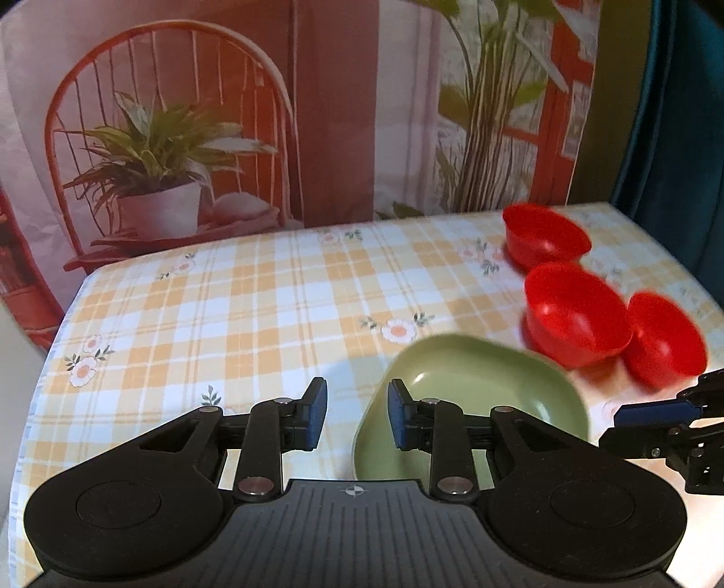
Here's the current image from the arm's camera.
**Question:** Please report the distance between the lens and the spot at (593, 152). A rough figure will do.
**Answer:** approximately 0.48 m

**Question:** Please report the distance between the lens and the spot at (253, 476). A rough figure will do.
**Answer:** approximately 0.06 m

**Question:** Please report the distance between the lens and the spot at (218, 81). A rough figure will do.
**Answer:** approximately 0.32 m

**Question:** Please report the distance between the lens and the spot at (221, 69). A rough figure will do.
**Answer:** approximately 0.31 m

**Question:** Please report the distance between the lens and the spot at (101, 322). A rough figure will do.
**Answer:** approximately 0.29 m

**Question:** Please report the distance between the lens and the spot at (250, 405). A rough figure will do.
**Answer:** approximately 0.24 m

